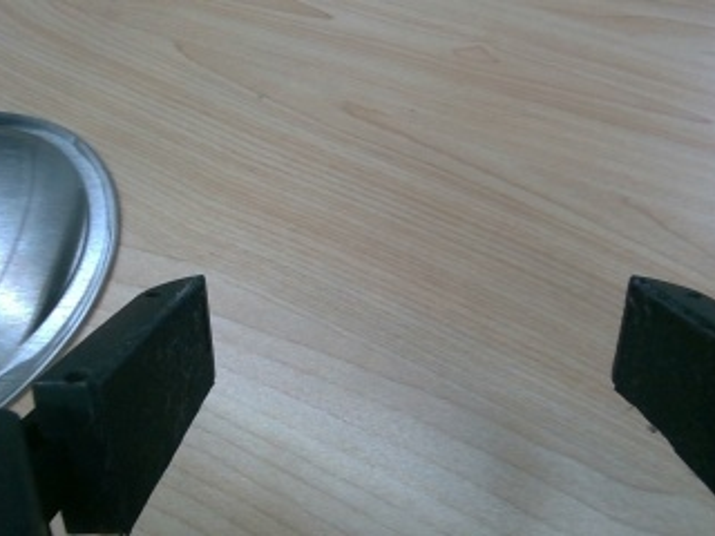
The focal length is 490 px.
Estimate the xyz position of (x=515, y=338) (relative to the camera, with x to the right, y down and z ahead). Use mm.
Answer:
(50, 22, 153)

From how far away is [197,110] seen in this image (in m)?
0.207

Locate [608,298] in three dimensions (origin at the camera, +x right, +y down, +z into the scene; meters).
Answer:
(0.084, 0.010, 0.159)

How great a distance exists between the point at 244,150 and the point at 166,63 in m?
0.068

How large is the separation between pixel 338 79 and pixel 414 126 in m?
0.043

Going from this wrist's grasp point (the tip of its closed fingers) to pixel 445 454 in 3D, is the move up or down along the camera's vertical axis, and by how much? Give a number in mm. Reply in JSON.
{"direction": "down", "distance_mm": 44}

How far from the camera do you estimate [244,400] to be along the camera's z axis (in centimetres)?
14.5

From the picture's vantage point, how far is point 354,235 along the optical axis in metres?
0.174

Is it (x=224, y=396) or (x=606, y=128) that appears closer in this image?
(x=224, y=396)

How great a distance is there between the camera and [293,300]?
16.1cm

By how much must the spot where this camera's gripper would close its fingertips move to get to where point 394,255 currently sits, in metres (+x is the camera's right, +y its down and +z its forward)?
(0.001, -0.013, 0.057)

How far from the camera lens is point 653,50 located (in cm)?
22.1

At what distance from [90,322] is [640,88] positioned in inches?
9.34

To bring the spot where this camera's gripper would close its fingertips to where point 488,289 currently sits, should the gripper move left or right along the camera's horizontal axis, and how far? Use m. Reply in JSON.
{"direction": "right", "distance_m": 0.032}

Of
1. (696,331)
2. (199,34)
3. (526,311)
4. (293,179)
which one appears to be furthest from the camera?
(199,34)

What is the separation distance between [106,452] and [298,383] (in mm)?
86

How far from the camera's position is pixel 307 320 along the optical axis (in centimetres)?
15.8

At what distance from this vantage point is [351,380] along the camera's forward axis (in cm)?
14.7

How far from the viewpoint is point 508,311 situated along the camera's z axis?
157 mm

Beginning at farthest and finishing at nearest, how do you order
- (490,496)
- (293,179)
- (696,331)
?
1. (293,179)
2. (490,496)
3. (696,331)

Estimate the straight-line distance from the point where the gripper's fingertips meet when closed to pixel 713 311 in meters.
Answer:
0.058

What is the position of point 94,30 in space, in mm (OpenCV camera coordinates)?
(-126, -115, 236)

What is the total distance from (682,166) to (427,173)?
101mm

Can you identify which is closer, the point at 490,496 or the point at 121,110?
the point at 490,496

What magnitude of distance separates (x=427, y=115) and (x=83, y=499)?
180 millimetres

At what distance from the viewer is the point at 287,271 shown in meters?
0.167

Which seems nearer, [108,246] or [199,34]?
[108,246]
